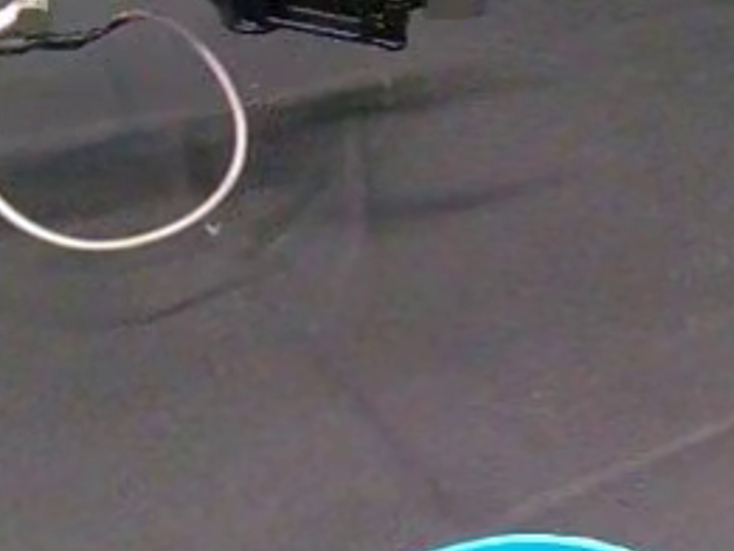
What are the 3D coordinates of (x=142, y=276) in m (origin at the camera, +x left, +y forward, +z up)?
(0.078, 0.402, -0.002)

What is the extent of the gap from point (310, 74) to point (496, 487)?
0.967ft

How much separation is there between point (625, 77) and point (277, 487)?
0.957 ft

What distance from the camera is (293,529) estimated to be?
0.945 feet

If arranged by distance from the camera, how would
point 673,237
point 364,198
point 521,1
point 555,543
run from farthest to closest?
point 521,1
point 364,198
point 673,237
point 555,543

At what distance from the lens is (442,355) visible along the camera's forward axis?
1.136 feet

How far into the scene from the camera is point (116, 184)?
465 millimetres

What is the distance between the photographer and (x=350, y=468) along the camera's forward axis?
12.06 inches

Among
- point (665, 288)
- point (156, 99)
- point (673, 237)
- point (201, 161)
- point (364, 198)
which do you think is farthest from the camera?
point (156, 99)

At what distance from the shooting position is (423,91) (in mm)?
516

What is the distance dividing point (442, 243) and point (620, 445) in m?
0.12

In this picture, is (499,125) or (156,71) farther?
(156,71)

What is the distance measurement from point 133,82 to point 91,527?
0.30 meters

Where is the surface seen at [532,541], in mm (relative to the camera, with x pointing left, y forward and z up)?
(-25, 166, -41)

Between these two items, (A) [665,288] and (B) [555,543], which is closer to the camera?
(B) [555,543]

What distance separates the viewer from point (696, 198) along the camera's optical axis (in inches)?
16.30

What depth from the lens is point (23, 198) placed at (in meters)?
0.46

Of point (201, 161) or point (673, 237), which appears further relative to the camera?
point (201, 161)

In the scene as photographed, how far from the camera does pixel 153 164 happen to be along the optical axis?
0.48 meters

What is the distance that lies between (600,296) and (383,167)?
0.12 m

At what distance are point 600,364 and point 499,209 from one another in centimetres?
10.3

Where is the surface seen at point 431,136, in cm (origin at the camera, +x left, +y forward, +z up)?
(-2.8, 47.7, 5.7)

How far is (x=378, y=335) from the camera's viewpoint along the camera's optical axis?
0.36 m
